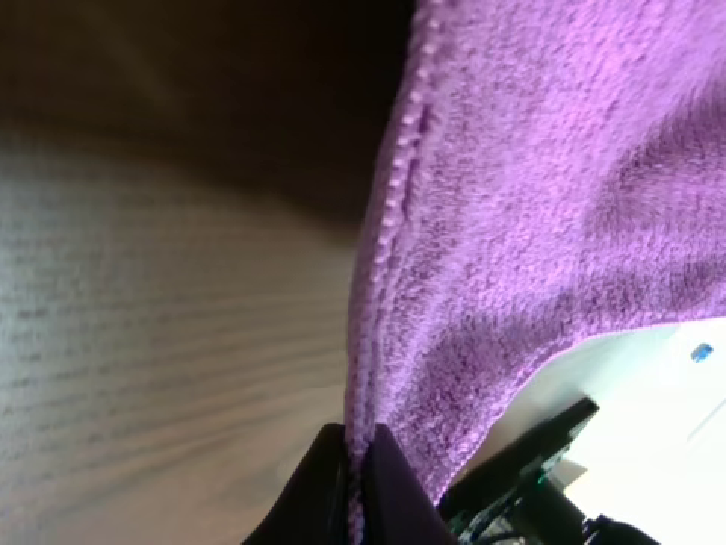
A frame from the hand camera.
Operator: Depth of point column 336, row 507 from the viewer?
[A] 1.4 in [B] 0.7 in [C] 5.0 in [D] 2.6 in
Robot: [D] 2.6 in
Operator: what is distance of point column 282, row 109 to the camera
[A] 2.3 in [B] 3.9 in [C] 6.5 in
Robot: [B] 3.9 in
Operator: From the viewpoint of this shot, is point column 142, row 355 under 10 in away?
[A] Yes [B] No
Robot: [A] Yes
